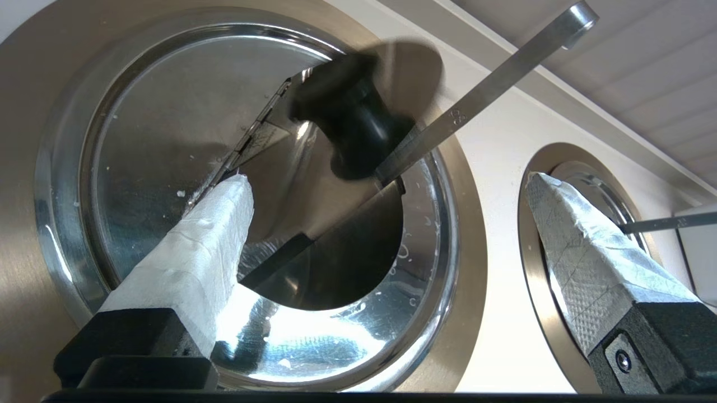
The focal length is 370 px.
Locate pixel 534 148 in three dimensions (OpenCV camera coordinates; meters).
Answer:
(0.191, -0.063, 0.393)

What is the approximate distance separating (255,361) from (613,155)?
55.1 cm

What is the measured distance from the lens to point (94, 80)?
0.548 ft

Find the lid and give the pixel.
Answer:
(168, 151)

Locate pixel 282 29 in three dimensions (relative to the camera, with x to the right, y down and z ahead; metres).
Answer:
(-0.050, -0.117, 0.239)

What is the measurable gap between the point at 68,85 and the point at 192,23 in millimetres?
68

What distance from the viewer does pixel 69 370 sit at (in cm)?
6.3

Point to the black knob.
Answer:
(349, 121)

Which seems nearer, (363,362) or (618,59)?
(363,362)

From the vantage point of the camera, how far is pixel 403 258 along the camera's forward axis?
0.244 meters

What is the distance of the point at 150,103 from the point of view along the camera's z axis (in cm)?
18.0

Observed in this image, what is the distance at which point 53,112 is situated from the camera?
15.8cm

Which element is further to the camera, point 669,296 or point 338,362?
point 338,362

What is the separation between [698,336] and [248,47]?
226 mm

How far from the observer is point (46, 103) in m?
0.157

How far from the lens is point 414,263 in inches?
9.73

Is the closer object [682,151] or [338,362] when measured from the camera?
[338,362]

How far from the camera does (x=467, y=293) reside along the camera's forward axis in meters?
0.267
